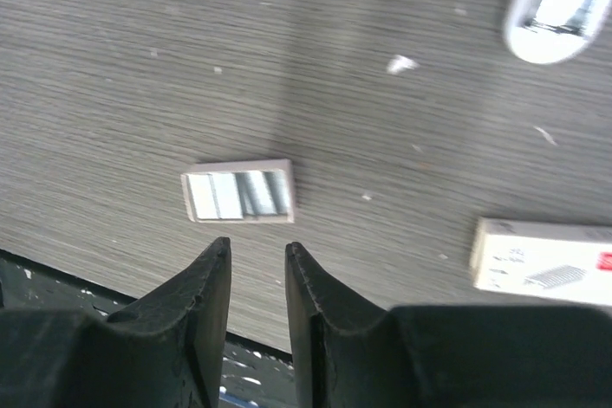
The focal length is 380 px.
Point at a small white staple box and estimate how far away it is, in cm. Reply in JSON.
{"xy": [552, 261], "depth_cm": 15.6}
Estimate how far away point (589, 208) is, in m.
0.158
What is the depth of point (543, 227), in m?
0.161
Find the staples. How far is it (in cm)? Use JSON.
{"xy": [238, 191], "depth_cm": 19.3}
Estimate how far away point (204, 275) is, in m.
0.104
